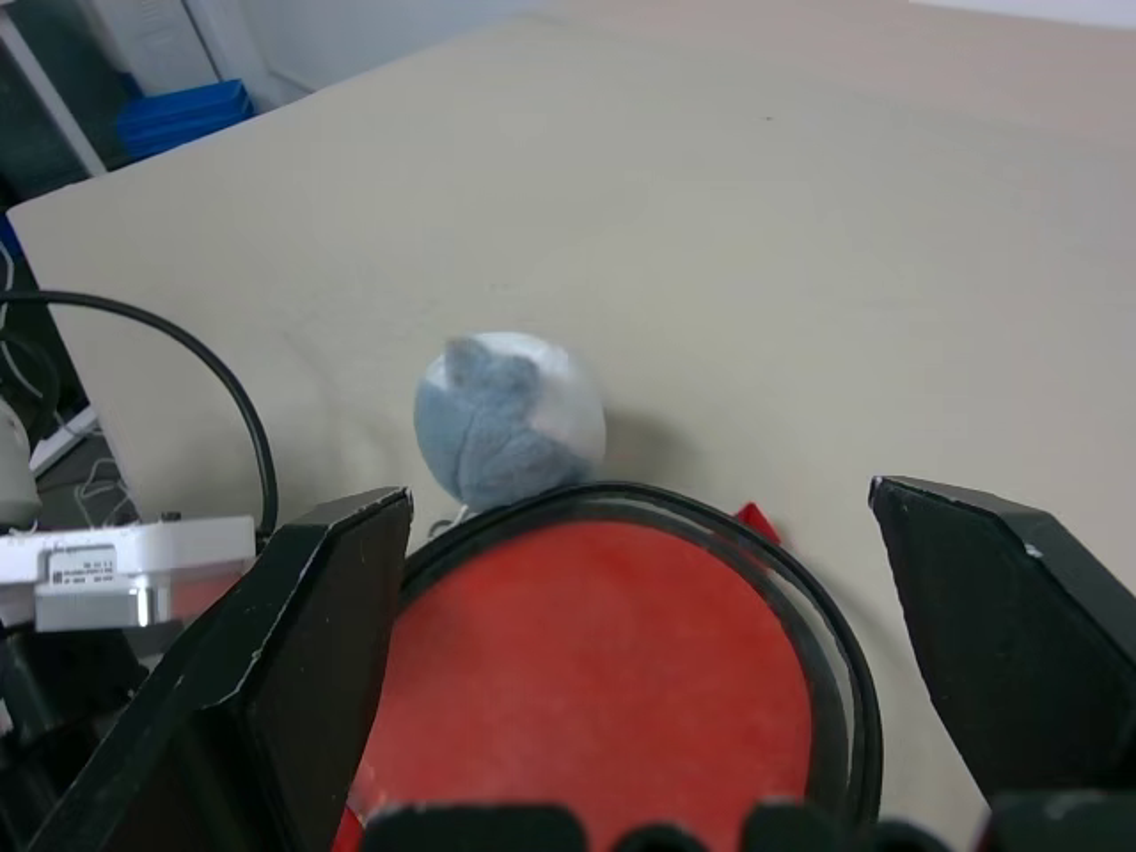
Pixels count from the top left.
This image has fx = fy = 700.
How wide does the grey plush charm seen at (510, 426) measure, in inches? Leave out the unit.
2.8
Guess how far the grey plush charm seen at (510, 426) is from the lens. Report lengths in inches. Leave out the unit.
10.2
